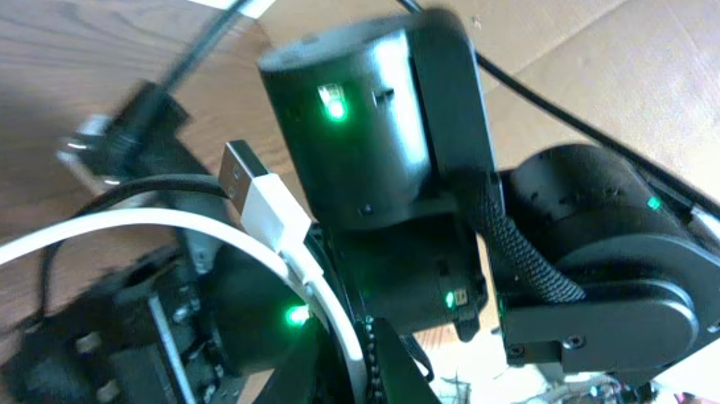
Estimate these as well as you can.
1. Which is further into the scene, the spot at <40, 0> or the spot at <140, 173>?
It's the spot at <40, 0>.
2. depth from camera for the spot at <698, 170>
About 27.3 in.
3. Estimate the camera's range to the spot at <360, 205>.
Roughly 5.6 in from the viewpoint.
4. Which is farther away in this picture, the spot at <403, 280> or the spot at <426, 167>?
The more distant is the spot at <403, 280>.
5. I'd like the distance from the camera to the spot at <292, 60>.
I'd estimate 5.1 in.
6. Straight-line distance, the spot at <140, 173> to the spot at <403, 280>?
Estimated: 4.4 in.
7. How far apart, point to point, are the spot at <292, 60> and the spot at <40, 0>?
It's about 20.1 in.
